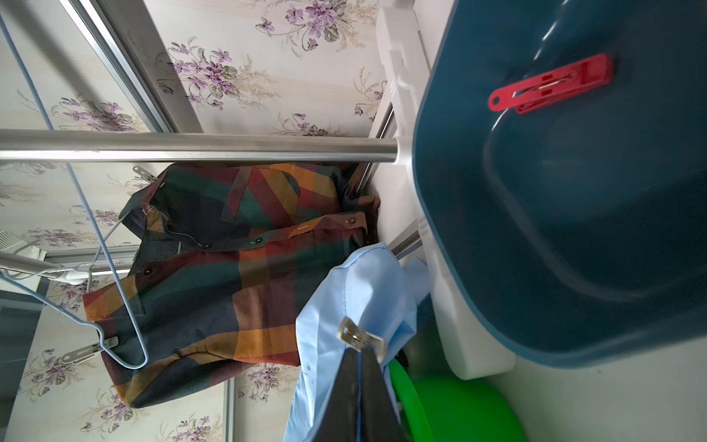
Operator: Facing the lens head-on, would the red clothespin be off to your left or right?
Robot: left
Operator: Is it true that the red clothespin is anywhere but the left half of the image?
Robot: yes
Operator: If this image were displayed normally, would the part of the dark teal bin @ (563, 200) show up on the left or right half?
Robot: right
